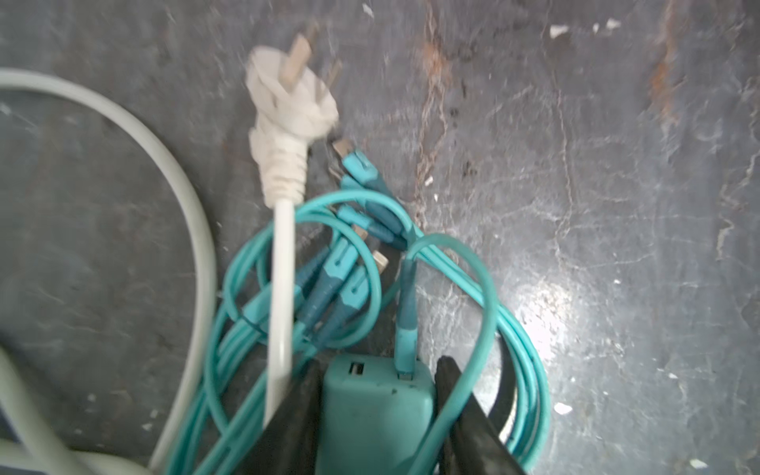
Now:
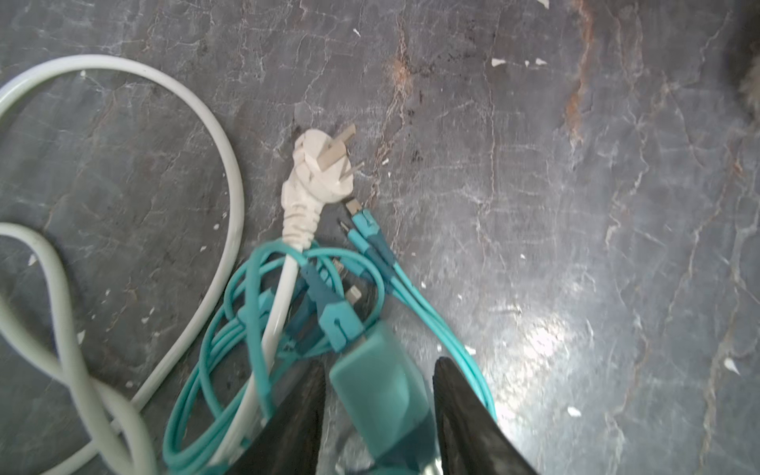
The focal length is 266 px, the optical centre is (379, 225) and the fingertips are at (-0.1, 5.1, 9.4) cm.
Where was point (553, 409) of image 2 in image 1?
[674, 465]
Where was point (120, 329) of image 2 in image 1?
[117, 442]
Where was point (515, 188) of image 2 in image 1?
[599, 195]
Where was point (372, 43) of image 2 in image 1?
[391, 23]
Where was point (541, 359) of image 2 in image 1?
[654, 407]
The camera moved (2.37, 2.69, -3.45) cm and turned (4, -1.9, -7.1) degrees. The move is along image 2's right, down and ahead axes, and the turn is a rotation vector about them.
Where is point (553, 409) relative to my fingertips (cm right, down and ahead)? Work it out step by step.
In image 1: (674, 465)
Lens distortion: small
Corrected for the turn = (674, 465) rotated by (-4, 1.9, 7.1) degrees = (681, 552)
Parallax in y = 552 − 409 = 143 px
Pixels from centre = 552 − 225 = 327 px
Depth = (focal length × move down − pixels from centre × move ahead) / parallax = (266 × 2.69 − 327 × (-3.45)) / 143 = (715.54 − (-1128.15)) / 143 = 1843.69 / 143 = 12.9 cm
Right of the camera ≈ 8.5 cm
Down from the camera ≈ 8.4 cm
Offset = (right, down, depth) − fingertips = (8.5, 8.4, 12.9) − (-0.1, 5.1, 9.4) = (8.6, 3.3, 3.5) cm
If I closed now, would that point be between the fingertips? no
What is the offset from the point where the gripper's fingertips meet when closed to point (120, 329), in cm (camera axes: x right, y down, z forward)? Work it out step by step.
In image 1: (117, 442)
Lens distortion: small
Corrected for the turn = (117, 442) rotated by (-4, 1.9, 7.1) degrees = (94, 431)
Parallax in y = 431 − 329 = 102 px
Pixels from centre = 431 − 225 = 206 px
Depth = (focal length × move down − pixels from centre × move ahead) / parallax = (266 × 2.69 − 206 × (-3.45)) / 102 = (715.54 − (-710.7)) / 102 = 1426.24 / 102 = 14.0 cm
Right of the camera ≈ -13.7 cm
Down from the camera ≈ 5.2 cm
Offset = (right, down, depth) − fingertips = (-13.7, 5.2, 14.0) − (-0.1, 5.1, 9.4) = (-13.6, 0.1, 4.6) cm
If I closed now, would that point be between the fingertips? no
